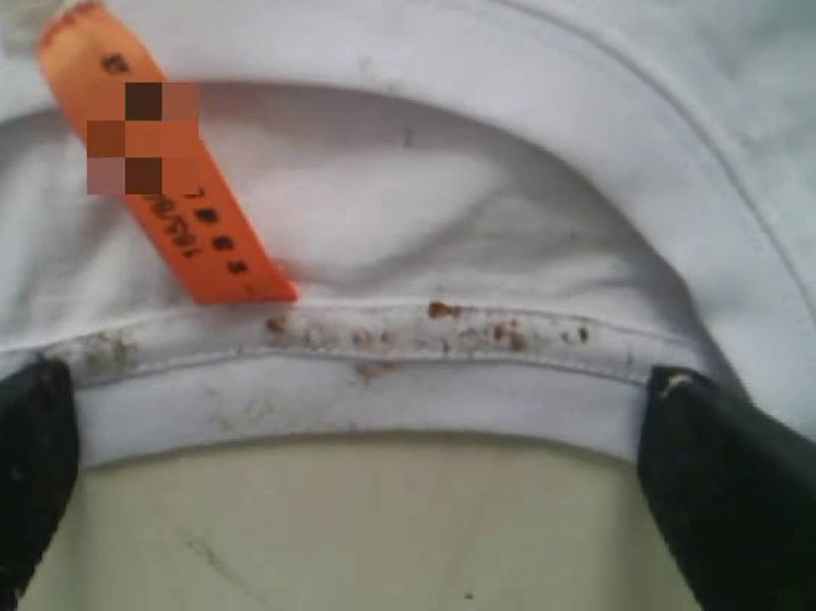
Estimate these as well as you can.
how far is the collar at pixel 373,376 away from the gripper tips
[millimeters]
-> 7 mm.
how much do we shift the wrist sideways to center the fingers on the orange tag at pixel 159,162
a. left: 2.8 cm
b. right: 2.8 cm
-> a. left: 2.8 cm
